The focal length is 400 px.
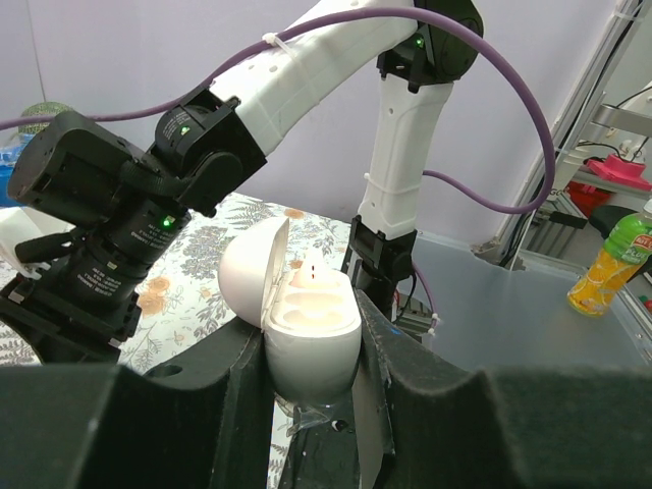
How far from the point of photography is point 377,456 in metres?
0.07

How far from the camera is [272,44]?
0.32 metres

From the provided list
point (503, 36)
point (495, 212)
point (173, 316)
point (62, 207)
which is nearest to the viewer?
point (62, 207)

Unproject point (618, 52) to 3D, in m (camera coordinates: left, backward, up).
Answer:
(-0.459, -0.603, 0.299)

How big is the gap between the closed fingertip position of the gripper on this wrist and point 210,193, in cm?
18.4

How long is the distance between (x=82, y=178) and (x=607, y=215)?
1891 mm

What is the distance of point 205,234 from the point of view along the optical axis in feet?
2.27

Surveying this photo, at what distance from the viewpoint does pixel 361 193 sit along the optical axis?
844mm

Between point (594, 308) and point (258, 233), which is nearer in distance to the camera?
point (258, 233)

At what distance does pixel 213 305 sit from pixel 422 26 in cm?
41.5

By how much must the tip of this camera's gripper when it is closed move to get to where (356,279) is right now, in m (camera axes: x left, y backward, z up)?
(-0.059, -0.456, -0.029)

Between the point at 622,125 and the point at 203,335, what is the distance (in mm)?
736

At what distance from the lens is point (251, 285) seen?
100mm

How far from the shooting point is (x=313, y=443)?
16.36 inches

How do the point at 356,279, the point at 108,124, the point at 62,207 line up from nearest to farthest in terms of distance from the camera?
the point at 62,207, the point at 356,279, the point at 108,124

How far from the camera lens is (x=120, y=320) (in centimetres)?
32.9

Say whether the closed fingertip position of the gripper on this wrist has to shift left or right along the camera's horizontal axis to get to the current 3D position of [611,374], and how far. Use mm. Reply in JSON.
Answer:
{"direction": "right", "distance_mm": 27}

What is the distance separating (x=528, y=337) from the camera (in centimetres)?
63.2

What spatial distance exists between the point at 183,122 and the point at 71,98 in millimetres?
743

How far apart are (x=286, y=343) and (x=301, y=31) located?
29.9 cm

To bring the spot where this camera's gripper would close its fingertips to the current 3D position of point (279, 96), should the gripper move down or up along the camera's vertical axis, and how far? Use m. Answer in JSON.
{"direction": "up", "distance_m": 0.138}

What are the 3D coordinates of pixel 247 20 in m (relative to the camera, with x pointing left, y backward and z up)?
(0.129, -0.718, 0.412)

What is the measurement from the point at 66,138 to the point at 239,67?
141 millimetres

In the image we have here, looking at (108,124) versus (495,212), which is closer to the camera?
(495,212)

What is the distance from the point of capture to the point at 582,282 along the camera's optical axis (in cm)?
71.1

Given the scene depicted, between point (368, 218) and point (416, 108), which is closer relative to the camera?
point (416, 108)

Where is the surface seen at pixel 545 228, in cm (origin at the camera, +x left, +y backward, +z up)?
(-60.1, -104.8, 5.2)
